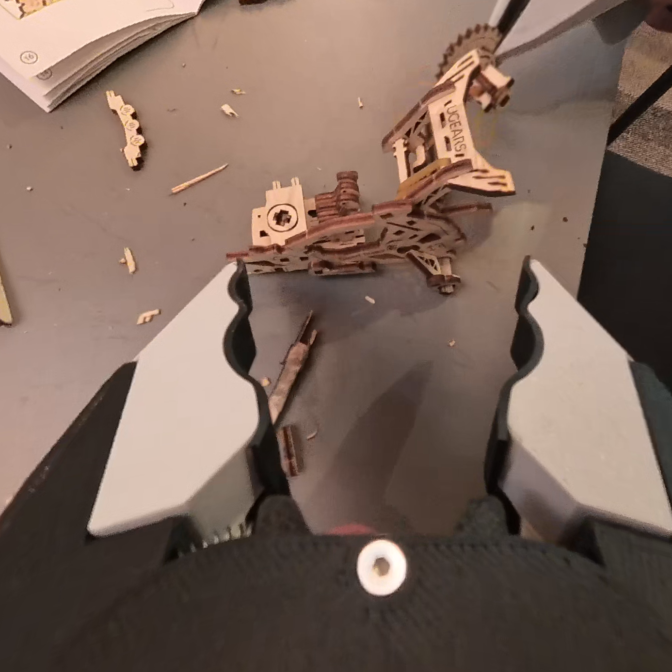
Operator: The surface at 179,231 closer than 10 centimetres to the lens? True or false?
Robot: false
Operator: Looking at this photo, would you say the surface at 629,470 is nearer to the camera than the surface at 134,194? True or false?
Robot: true
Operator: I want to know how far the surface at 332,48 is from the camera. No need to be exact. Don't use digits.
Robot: twenty centimetres
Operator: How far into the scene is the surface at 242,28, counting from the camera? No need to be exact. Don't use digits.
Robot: twenty centimetres
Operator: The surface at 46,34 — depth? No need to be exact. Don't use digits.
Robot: eighteen centimetres
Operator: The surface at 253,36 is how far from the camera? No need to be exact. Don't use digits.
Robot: twenty centimetres
